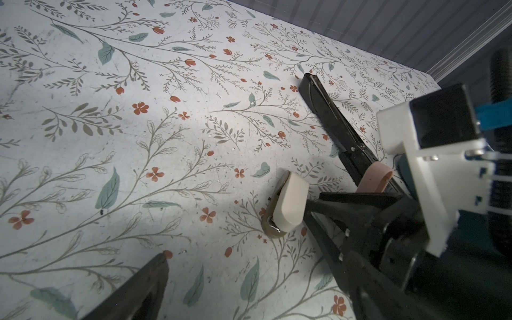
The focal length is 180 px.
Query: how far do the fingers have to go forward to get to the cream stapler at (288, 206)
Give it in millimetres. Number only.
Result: 62
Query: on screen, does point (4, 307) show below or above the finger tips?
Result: below
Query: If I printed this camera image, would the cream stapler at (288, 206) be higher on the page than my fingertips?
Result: yes
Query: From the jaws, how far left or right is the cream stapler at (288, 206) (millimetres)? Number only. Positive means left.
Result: -30
